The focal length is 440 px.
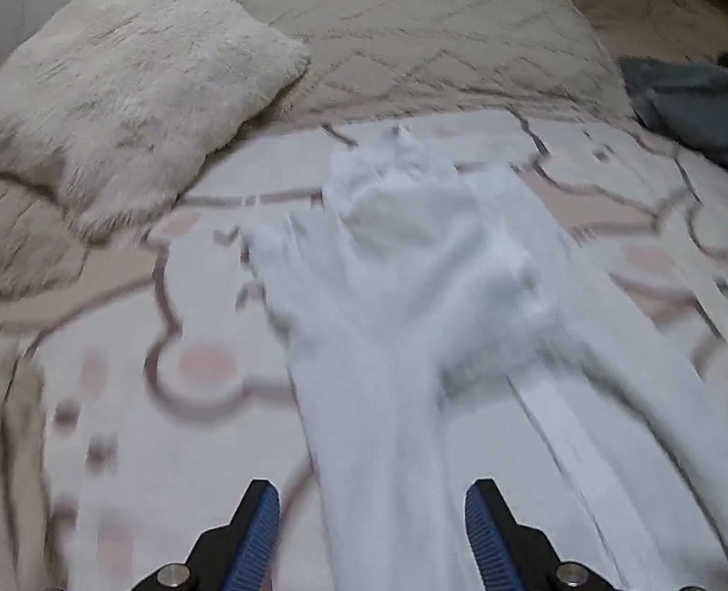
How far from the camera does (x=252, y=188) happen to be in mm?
461

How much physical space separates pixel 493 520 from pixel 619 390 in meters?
0.239

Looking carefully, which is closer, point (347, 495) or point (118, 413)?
point (347, 495)

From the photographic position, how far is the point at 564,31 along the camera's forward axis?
0.619 metres

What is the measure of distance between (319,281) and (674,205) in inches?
17.17

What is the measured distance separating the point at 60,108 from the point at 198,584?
502 mm

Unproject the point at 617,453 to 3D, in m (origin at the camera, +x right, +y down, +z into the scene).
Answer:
(0.164, 0.094, 0.234)

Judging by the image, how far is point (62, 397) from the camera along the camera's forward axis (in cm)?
28.8

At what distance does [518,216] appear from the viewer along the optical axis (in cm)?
40.6

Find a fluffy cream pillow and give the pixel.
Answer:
(117, 90)

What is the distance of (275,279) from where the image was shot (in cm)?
36.0

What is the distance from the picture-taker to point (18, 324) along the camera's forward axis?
13.47 inches

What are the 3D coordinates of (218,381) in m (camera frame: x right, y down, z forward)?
(-0.103, 0.058, 0.292)

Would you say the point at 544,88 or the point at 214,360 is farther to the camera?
the point at 544,88

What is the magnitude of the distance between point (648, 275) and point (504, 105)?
367mm

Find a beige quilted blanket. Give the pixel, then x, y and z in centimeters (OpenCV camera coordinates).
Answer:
[424, 40], at (8.7, -39.0, 57.7)

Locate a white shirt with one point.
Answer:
(431, 347)

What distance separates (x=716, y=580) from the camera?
16.1cm

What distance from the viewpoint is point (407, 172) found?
0.461 metres

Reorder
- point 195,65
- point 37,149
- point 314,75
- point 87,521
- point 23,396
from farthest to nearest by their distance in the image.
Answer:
1. point 314,75
2. point 195,65
3. point 37,149
4. point 23,396
5. point 87,521
